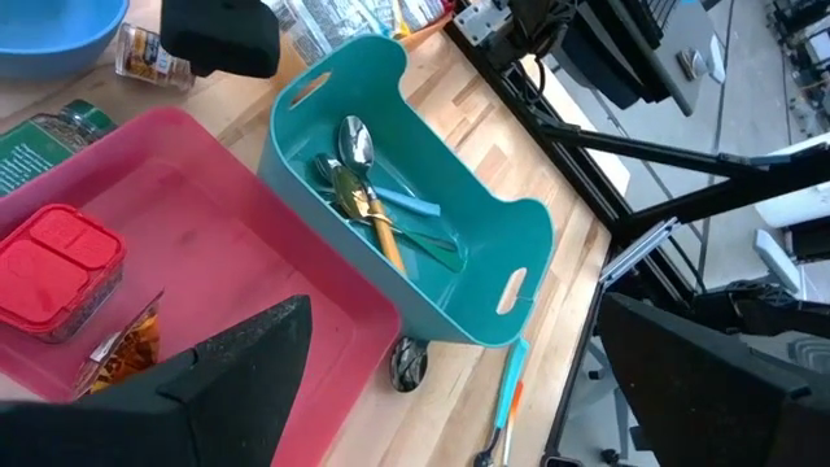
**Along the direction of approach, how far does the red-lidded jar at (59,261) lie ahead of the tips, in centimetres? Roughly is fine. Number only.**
11

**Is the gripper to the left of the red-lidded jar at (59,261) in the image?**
no

